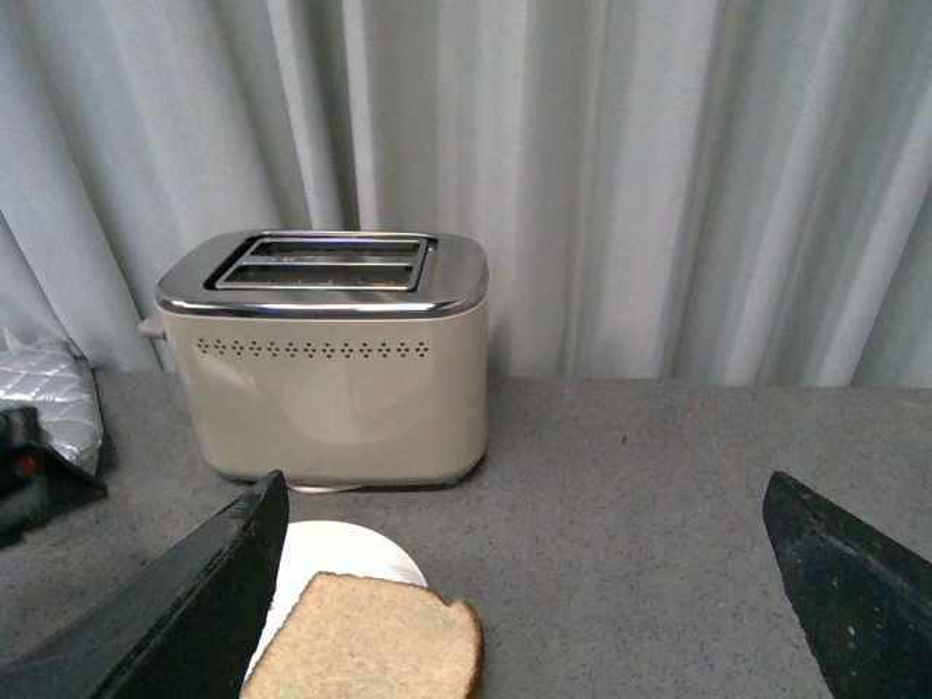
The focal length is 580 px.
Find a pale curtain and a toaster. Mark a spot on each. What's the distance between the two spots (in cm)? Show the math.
Pale curtain: pixel (656, 175), depth ≈ 54.8 cm
Toaster: pixel (328, 366), depth ≈ 42.4 cm
Offset across the image ≈ 33.3 cm
Depth offset = 54.8 - 42.4 = 12.4 cm
Total distance = sqrt(offset across the image^2 + depth offset^2) = sqrt(33.3^2 + 12.4^2) = 35.5 cm
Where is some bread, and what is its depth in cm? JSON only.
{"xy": [372, 641], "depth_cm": 35.6}
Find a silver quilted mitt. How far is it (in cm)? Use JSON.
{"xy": [51, 401], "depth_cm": 56.0}
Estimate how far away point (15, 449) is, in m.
0.30
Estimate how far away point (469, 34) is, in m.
0.52
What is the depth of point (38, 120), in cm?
52.8
